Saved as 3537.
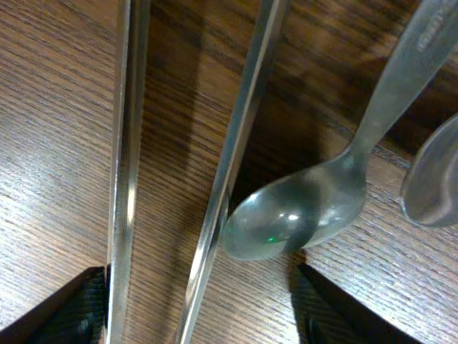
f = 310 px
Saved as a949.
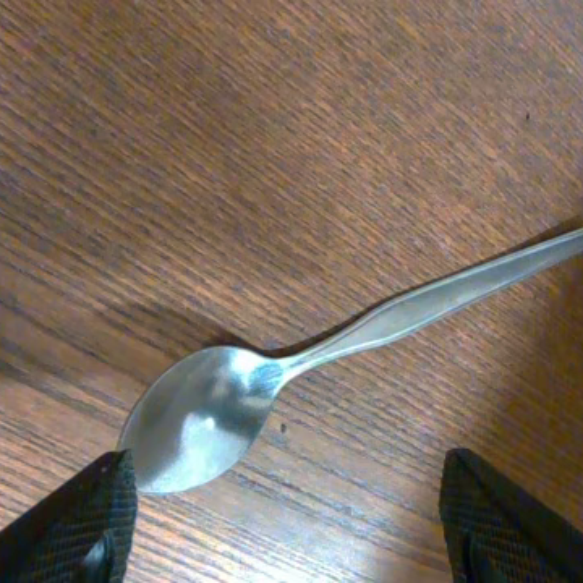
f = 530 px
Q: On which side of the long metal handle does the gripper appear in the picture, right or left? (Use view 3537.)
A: right
